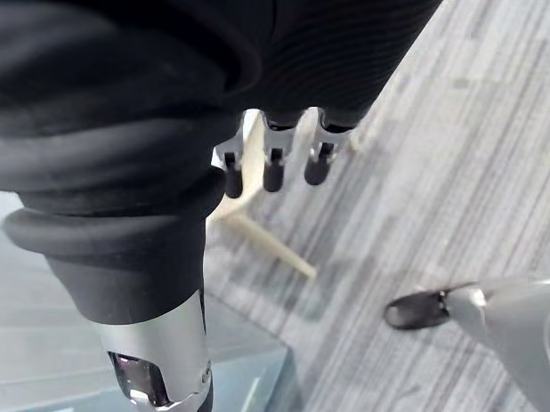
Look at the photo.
Input: Estimate depth: point (165, 391).
Output: 8.0 centimeters
Input: If I'm looking through this camera, how far away is point (432, 231)?
Output: 61.2 centimeters
Input: How far is point (497, 127) from me, looking through this camera?
Output: 62.5 centimeters
Input: Guess how far point (509, 97) is from the lens.
Output: 63.2 centimeters
